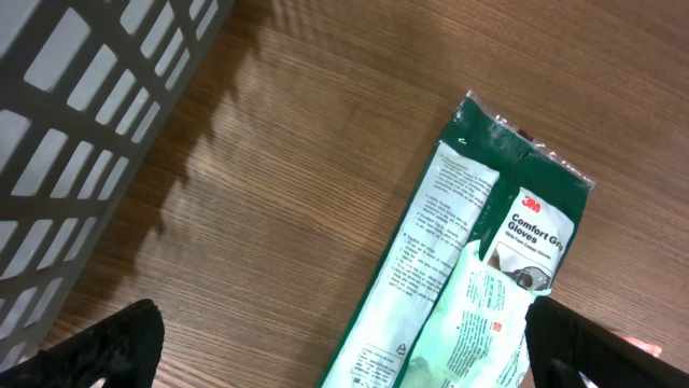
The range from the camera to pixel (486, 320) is 25.3 cm.
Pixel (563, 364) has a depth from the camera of 7.8 cm.
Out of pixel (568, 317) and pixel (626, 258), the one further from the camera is pixel (626, 258).
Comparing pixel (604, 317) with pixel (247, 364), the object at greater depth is pixel (604, 317).
